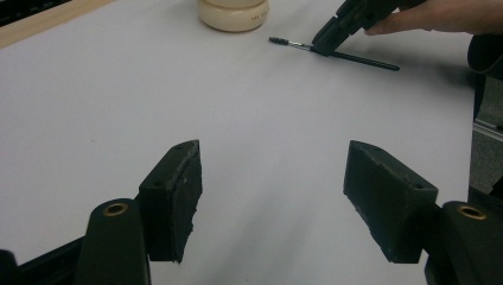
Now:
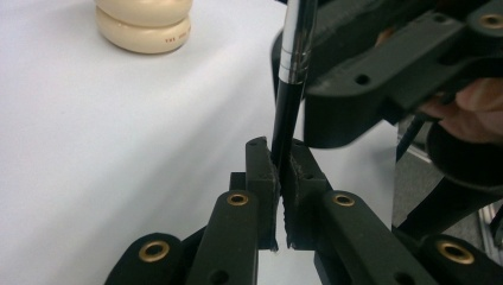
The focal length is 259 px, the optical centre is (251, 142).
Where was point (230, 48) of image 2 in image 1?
[302, 23]
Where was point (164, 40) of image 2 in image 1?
[250, 18]
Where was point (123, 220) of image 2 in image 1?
[233, 143]
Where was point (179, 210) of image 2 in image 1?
[273, 140]
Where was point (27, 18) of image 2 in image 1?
[148, 14]
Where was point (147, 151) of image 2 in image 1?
[244, 99]
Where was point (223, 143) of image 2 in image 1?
[303, 94]
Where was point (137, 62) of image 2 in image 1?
[227, 38]
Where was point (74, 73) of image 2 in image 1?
[184, 48]
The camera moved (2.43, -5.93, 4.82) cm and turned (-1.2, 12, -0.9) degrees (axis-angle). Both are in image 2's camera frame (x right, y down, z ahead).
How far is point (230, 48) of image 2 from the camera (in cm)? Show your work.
Same point in image 1: (302, 23)
Lens distortion: small
Corrected for the turn = (302, 23) rotated by (1.2, -12, 0.9) degrees = (249, 19)
Shift in y = 19 - 48 = -29 px
Pixels from centre = 19 - 142 = -123 px
Depth = (focal length · move down - pixels from centre · move ahead) / shift = (259 · (-5.93) - (-123) · 4.82) / (-29) = (-1535.87 - (-592.86)) / (-29) = -943.01 / (-29) = 32.5 cm
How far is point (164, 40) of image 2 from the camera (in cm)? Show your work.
Same point in image 1: (250, 18)
Lens distortion: small
Corrected for the turn = (250, 18) rotated by (1.2, -12, 0.9) degrees = (197, 8)
Shift in x = 197 - 164 = 33 px
Pixels from centre = 197 - 251 = -54 px
Depth = (focal length · move right - pixels from centre · move ahead) / shift = (259 · 2.43 - (-54) · 4.82) / 33 = (629.37 - (-260.28)) / 33 = 889.65 / 33 = 27.0 cm
